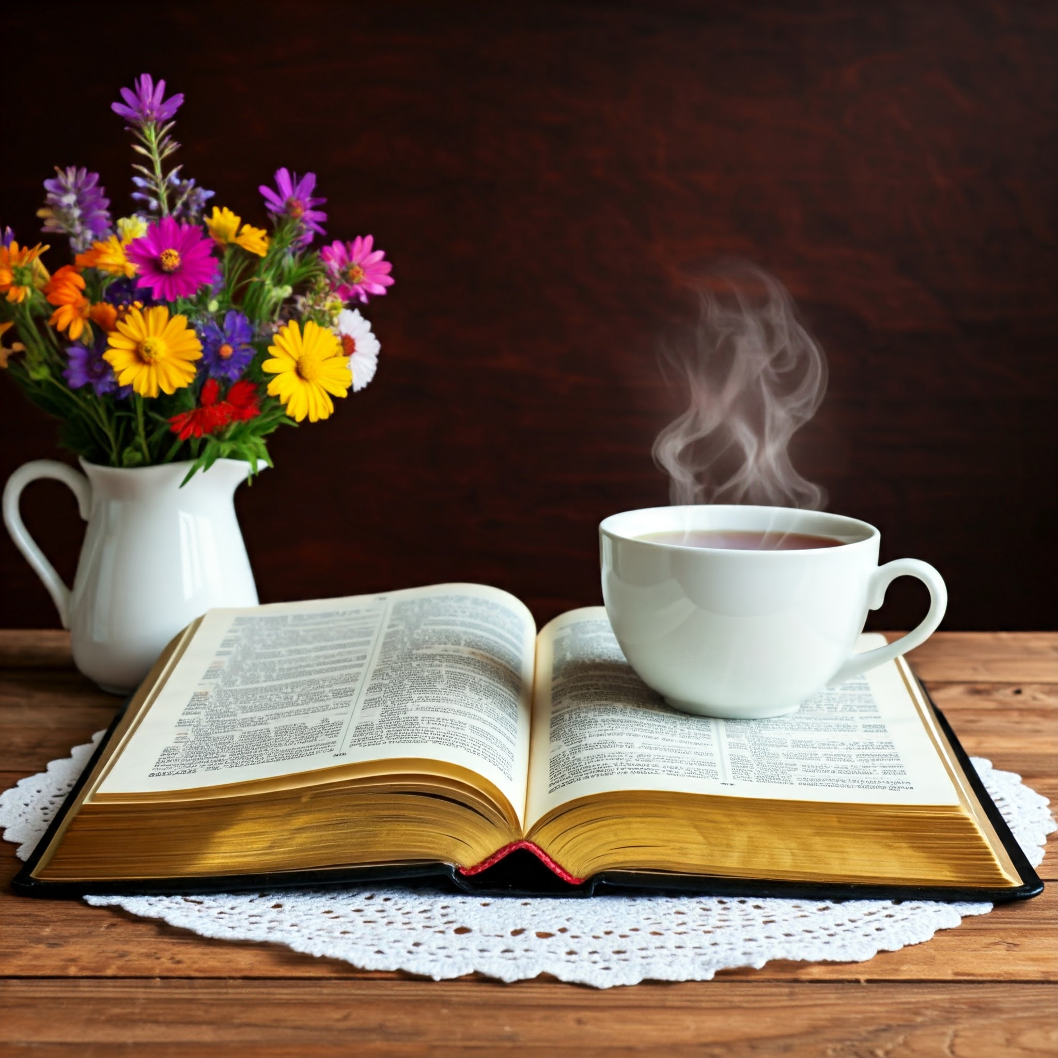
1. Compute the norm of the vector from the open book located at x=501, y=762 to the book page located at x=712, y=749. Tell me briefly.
Around 7 centimetres, point to point.
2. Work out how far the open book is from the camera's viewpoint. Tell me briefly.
That's 52 centimetres.
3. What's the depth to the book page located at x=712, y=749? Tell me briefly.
Its depth is about 53 centimetres.
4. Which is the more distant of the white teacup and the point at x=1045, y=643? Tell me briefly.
I think the point at x=1045, y=643.
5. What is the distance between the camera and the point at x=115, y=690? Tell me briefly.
Close to 66 centimetres.
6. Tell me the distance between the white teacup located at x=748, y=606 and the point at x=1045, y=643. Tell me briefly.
They're about 26 centimetres apart.
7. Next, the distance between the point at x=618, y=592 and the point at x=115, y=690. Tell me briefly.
Around 23 centimetres.
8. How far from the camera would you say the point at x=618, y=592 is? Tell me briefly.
I'd say 56 centimetres.
